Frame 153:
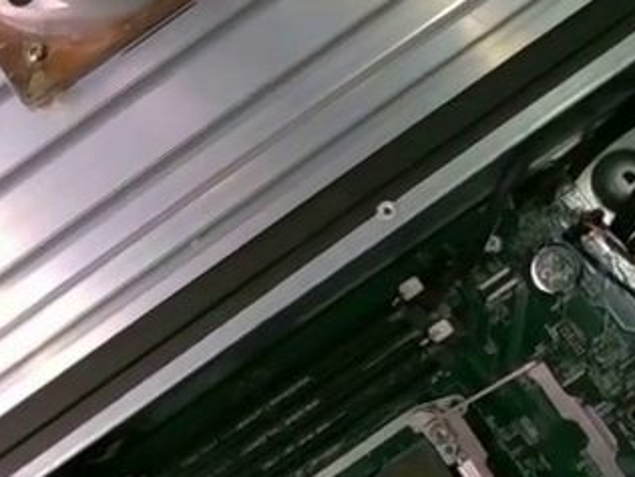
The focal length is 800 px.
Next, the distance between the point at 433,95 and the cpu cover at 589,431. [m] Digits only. 0.175
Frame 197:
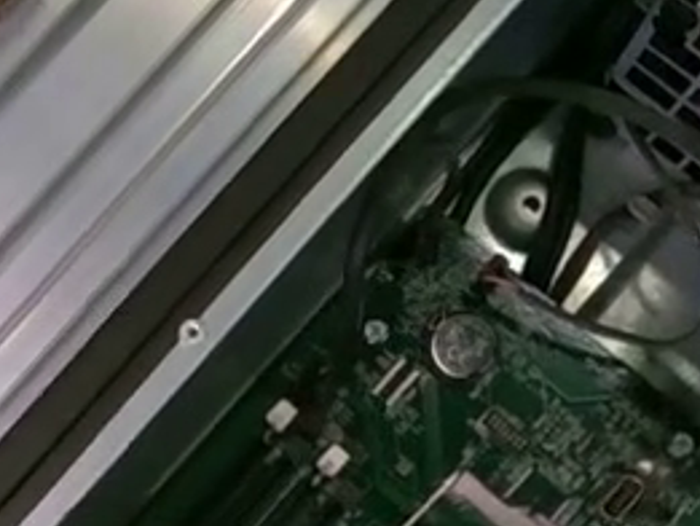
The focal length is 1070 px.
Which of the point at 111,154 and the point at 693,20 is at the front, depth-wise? point at 693,20
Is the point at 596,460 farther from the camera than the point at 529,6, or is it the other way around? point at 596,460
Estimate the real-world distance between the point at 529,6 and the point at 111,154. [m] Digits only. 0.209
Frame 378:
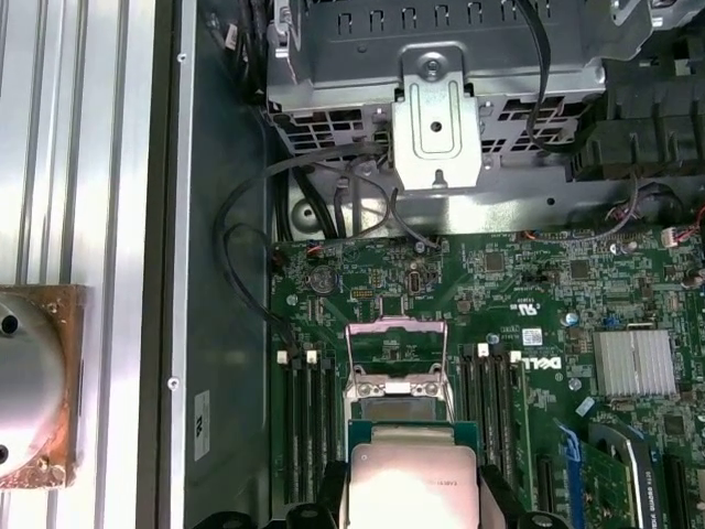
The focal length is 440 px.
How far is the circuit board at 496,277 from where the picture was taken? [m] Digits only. 0.311
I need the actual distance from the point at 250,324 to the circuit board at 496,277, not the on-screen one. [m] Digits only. 0.173
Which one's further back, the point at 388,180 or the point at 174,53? point at 388,180
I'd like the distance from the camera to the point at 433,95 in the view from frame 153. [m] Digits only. 0.378
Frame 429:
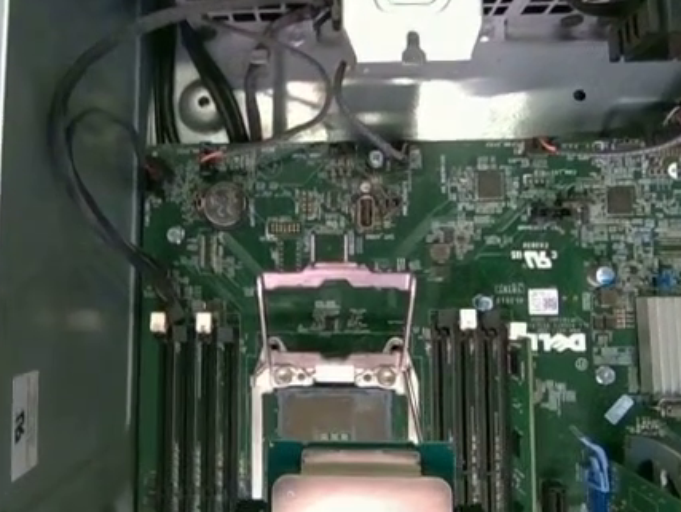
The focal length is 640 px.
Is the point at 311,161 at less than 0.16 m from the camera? no
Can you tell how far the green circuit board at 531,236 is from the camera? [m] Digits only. 0.299
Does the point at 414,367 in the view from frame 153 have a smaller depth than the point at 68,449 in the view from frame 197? no
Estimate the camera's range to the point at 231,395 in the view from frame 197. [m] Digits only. 0.327
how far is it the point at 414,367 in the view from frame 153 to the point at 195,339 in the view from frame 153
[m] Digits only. 0.157
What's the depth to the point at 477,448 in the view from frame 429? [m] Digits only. 0.289
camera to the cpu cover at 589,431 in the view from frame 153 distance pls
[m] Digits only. 0.273
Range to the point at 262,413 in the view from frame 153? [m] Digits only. 0.336
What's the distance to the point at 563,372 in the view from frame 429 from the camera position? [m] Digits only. 0.296
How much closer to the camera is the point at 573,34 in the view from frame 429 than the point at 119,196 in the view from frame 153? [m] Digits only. 0.065
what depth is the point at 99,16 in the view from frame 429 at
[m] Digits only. 0.234
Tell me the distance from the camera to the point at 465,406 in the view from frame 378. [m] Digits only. 0.298
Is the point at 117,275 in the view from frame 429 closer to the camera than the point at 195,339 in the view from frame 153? no
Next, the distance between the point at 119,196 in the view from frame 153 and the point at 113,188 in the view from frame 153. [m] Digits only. 0.005
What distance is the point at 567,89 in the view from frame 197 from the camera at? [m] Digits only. 0.268
